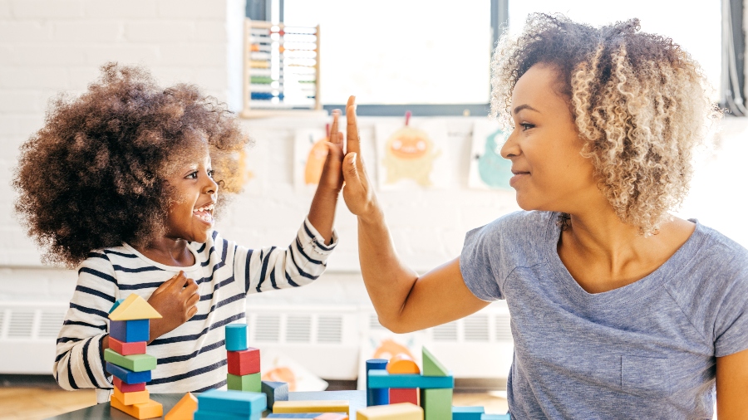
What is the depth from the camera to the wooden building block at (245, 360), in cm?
76.4
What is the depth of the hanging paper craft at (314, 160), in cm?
238.5
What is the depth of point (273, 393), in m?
0.77
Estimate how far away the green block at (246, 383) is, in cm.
76.5
